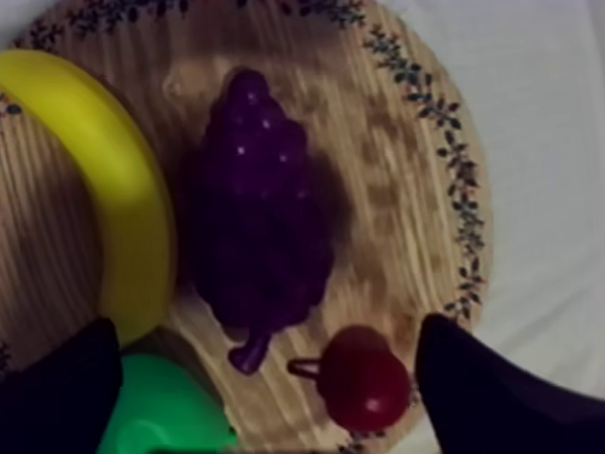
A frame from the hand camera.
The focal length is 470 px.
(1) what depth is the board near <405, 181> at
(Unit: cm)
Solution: 25.6
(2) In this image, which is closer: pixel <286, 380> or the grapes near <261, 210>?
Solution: grapes near <261, 210>
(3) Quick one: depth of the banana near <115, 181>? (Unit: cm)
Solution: 16.9
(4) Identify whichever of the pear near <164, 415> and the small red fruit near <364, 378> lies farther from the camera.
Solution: small red fruit
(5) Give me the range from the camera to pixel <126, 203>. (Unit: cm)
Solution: 17.2
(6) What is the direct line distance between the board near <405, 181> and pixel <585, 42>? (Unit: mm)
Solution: 215
